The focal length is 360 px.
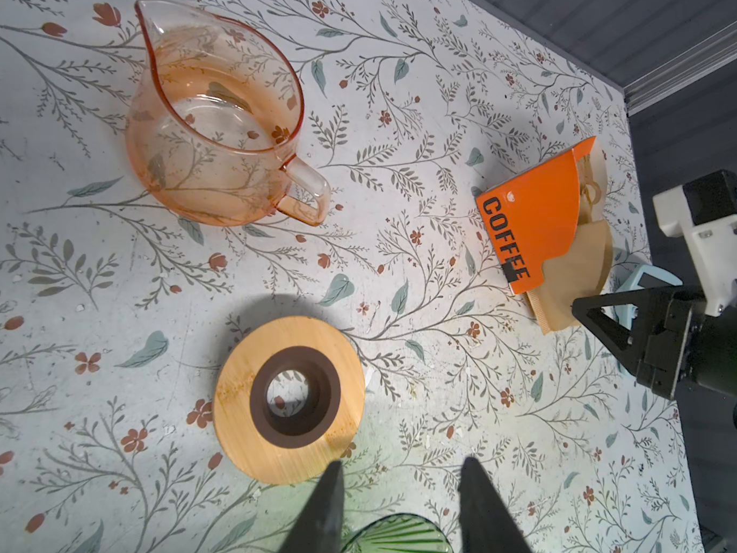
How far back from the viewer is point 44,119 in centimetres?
23.5

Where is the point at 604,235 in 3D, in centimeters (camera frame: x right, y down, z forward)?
(21.4, -3.5, 30.8)

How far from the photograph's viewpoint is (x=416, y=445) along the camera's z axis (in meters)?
0.31

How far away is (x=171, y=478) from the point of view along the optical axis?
232 mm

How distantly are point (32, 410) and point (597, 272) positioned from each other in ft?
1.35

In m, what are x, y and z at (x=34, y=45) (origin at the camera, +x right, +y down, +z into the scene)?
(-0.201, -0.131, 0.238)

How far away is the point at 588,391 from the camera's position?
0.43 m

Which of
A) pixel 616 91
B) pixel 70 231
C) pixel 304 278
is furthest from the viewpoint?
pixel 616 91

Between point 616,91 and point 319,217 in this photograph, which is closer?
point 319,217

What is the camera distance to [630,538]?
416 millimetres

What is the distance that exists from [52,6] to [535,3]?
55.2 cm

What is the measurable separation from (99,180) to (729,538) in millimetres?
898

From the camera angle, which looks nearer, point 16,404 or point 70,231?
point 16,404

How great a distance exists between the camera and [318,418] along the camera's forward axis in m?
0.25

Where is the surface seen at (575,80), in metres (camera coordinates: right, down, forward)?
(0.328, -0.289, 0.539)

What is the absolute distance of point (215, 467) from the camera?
0.24 metres

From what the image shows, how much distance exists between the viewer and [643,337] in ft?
0.84

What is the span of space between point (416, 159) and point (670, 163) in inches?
22.29

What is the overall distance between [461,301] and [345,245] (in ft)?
0.43

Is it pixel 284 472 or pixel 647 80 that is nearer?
pixel 284 472

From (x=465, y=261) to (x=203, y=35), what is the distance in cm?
27.4

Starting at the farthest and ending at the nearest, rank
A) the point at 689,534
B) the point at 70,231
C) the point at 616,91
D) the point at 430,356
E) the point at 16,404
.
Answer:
the point at 616,91 → the point at 689,534 → the point at 430,356 → the point at 70,231 → the point at 16,404

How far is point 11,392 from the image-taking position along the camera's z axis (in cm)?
20.9
